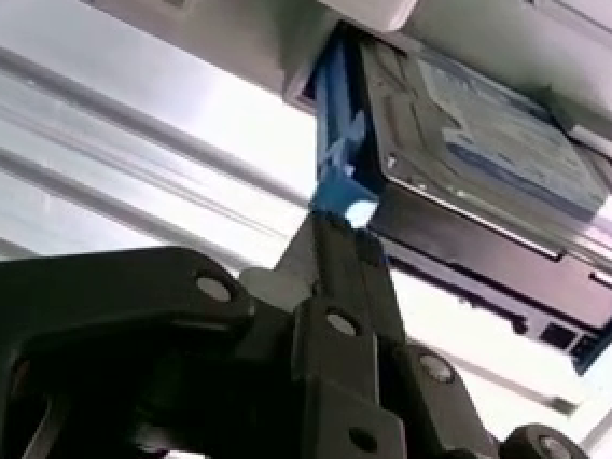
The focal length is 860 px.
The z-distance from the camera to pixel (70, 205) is 359mm.
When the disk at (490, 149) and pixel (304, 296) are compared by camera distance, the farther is the disk at (490, 149).
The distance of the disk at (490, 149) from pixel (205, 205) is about 153mm.
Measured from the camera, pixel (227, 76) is 334mm away.
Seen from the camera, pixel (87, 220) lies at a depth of 362mm.
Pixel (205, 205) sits 359mm from the camera.
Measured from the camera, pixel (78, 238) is 365mm away.
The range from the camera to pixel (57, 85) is 337mm.
